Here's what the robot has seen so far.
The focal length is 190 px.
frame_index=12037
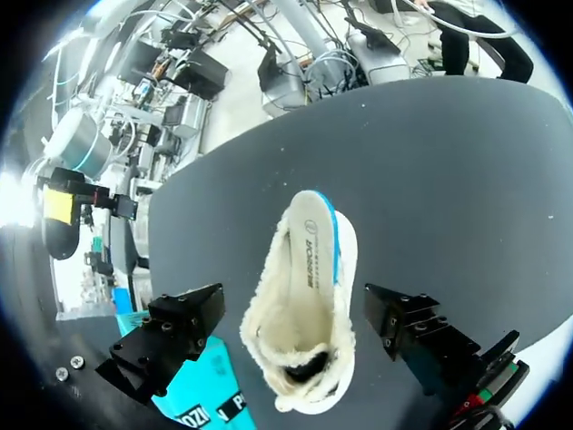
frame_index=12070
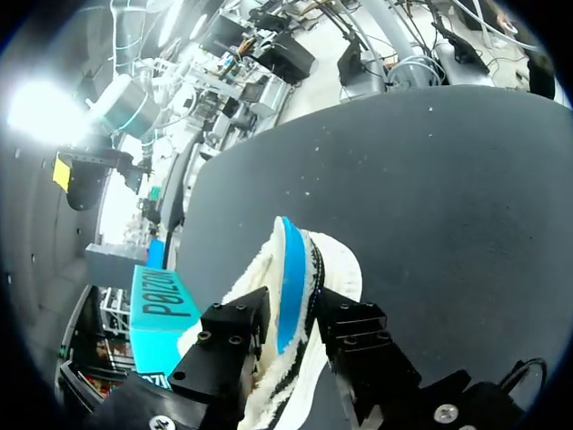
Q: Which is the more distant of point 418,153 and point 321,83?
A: point 321,83
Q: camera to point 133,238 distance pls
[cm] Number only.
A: 393.6
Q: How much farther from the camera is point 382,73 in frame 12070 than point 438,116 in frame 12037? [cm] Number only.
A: 42.3
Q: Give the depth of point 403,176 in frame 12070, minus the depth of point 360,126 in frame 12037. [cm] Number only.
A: -8.0
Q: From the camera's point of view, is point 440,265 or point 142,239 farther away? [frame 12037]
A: point 142,239
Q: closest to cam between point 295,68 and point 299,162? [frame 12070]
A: point 299,162
